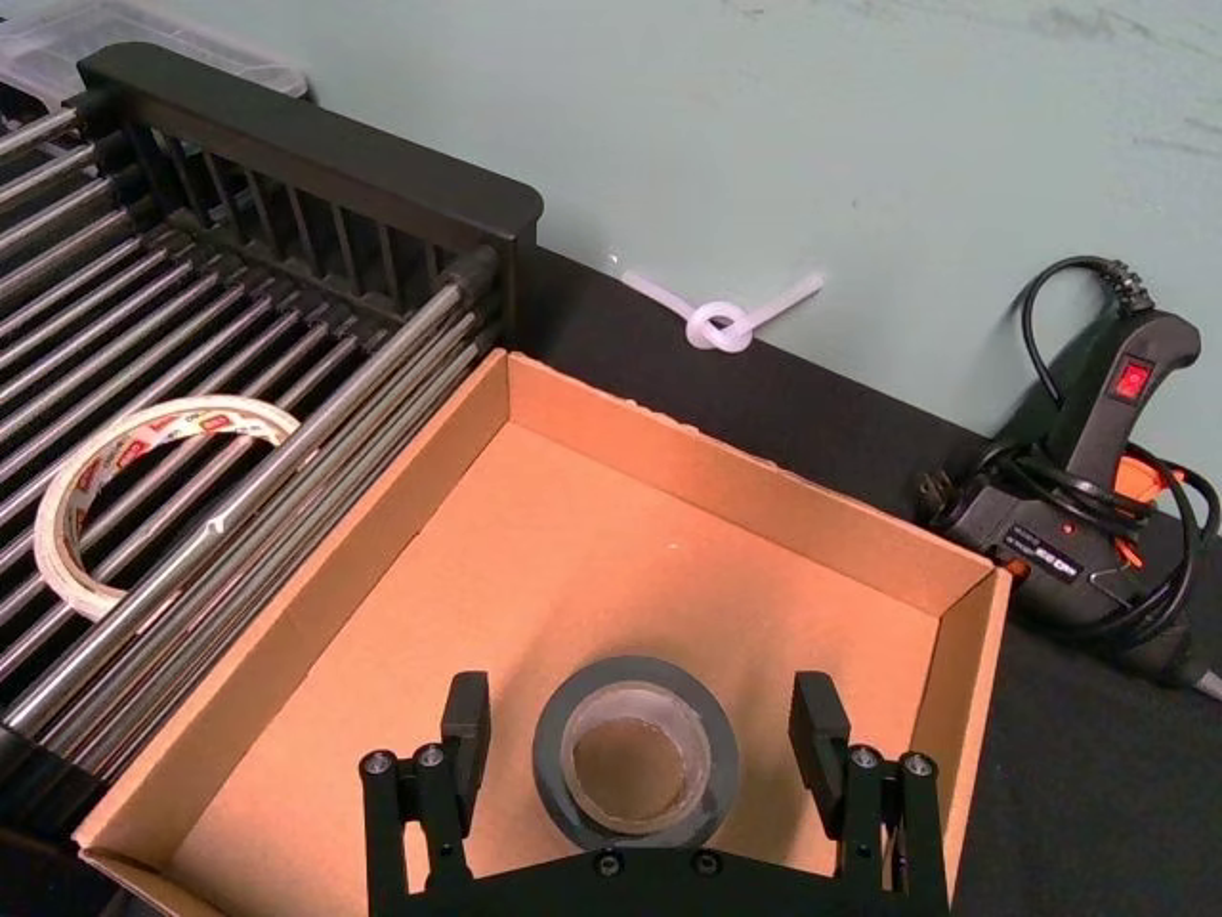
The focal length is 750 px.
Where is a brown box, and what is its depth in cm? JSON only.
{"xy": [558, 530], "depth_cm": 28.7}
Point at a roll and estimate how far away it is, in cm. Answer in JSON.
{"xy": [634, 740], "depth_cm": 24.2}
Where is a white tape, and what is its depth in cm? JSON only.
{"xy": [205, 415], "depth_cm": 28.5}
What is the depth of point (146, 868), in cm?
20.1
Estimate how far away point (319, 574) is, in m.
0.229
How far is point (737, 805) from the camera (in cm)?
23.3
